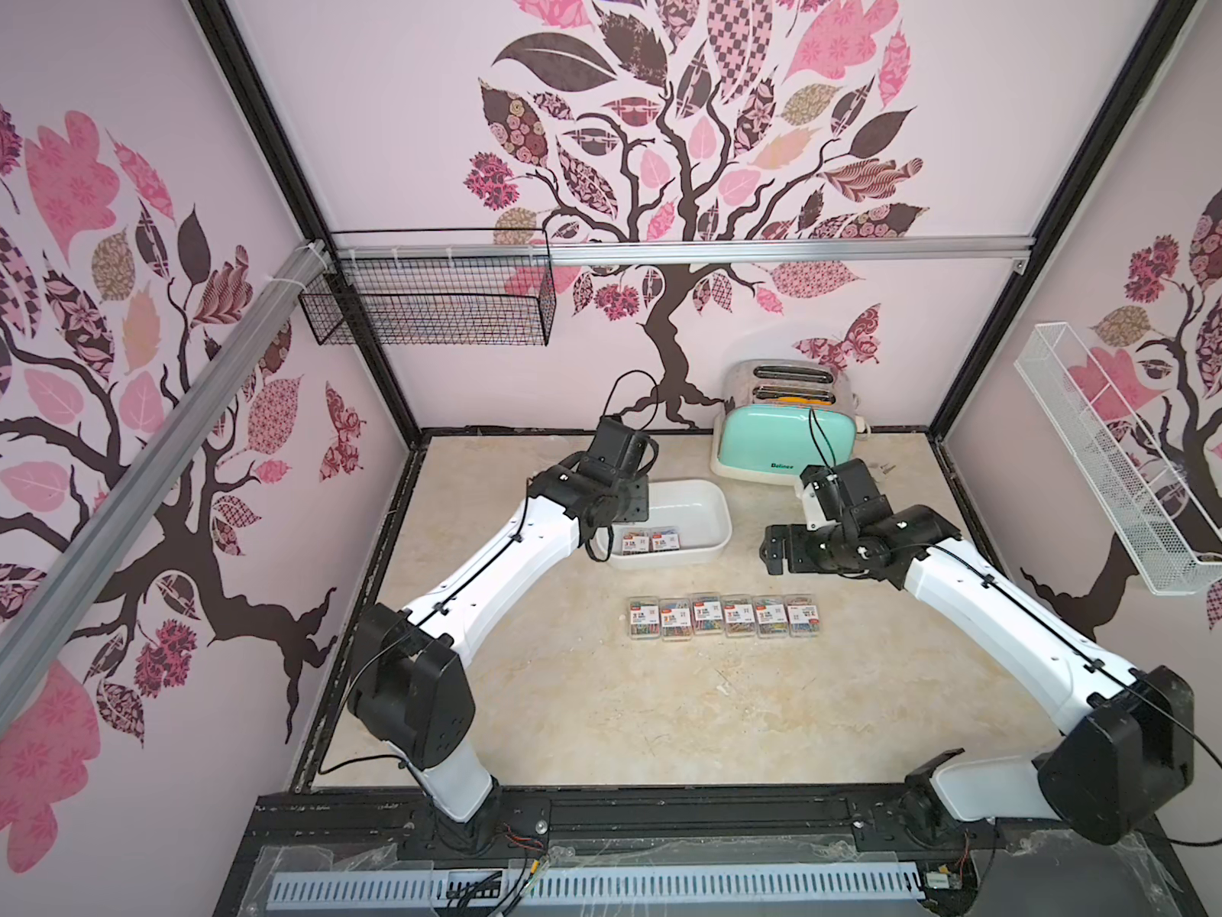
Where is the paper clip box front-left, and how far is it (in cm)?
(644, 613), 93.1 cm
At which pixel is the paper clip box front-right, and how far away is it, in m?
(803, 620), 0.928 m
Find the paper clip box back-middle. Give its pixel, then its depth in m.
(772, 610), 0.930 m
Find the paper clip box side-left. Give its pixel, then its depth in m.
(677, 614), 0.930 m
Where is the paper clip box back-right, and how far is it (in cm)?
(740, 611), 93.3 cm
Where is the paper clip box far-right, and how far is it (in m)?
(706, 610), 0.933 m
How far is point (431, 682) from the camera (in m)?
0.427
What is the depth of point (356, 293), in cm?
98.3
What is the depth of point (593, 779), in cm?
80.2
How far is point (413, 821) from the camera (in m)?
0.750
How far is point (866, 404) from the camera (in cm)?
121.1
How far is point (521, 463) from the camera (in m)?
1.185
